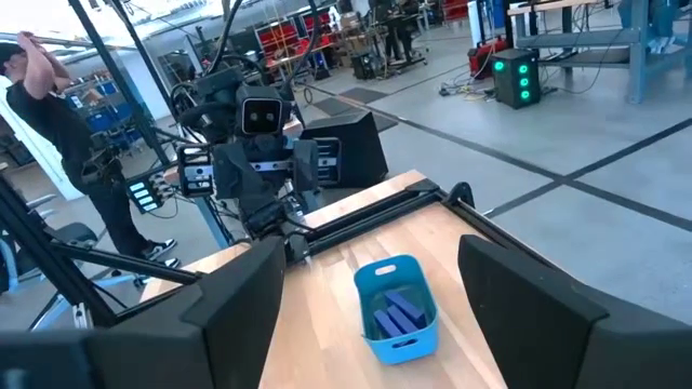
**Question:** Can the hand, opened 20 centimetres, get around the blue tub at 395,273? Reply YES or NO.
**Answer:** YES

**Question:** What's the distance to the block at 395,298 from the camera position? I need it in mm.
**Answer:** about 528 millimetres

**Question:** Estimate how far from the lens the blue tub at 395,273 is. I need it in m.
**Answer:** about 0.567 metres

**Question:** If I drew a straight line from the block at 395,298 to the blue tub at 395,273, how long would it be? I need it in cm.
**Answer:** about 4.9 centimetres

